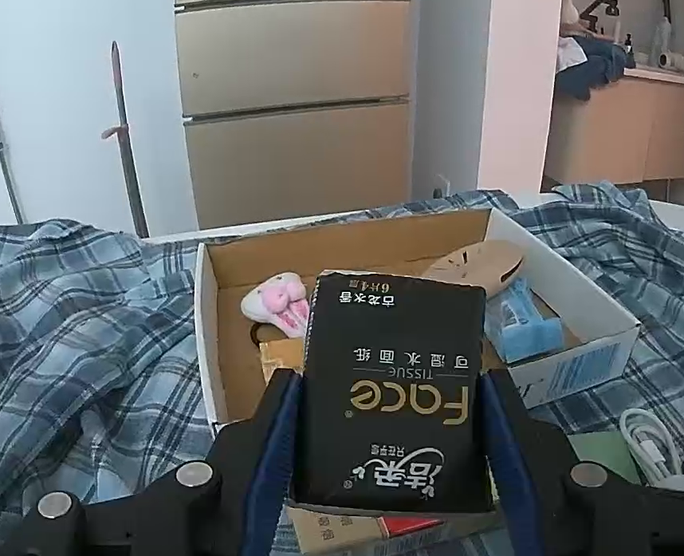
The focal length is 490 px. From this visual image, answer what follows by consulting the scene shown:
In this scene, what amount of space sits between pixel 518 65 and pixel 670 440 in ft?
4.039

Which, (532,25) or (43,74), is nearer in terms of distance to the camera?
(532,25)

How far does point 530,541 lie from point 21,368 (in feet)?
0.976

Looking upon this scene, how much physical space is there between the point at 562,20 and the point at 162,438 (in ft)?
4.738

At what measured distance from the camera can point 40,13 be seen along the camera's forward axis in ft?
3.753

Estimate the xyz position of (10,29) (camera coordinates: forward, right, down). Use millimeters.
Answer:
(1133, -1069, -747)

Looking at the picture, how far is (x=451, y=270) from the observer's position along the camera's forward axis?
1.110 ft

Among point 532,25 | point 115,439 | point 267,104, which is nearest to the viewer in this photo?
point 115,439

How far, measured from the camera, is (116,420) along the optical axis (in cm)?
25.0

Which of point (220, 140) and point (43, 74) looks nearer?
point (220, 140)

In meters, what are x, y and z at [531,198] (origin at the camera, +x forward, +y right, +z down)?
(0.531, 0.218, -0.091)

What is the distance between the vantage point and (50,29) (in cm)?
118.0

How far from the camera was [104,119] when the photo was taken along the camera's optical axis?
54.26 inches

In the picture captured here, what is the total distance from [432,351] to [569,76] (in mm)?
1441

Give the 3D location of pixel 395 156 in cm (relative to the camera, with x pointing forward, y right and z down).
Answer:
(115.8, 12.6, -29.3)

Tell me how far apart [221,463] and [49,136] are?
1.646 metres

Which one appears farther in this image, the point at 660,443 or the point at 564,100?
the point at 564,100

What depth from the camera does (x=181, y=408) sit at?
0.264 m

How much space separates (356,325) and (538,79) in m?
1.362

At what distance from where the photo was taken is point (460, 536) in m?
0.189

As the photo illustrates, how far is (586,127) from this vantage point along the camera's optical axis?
133.2 cm

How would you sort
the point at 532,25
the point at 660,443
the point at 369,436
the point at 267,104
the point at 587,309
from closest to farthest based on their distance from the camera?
the point at 369,436 < the point at 660,443 < the point at 587,309 < the point at 267,104 < the point at 532,25

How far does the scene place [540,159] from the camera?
1.373 metres
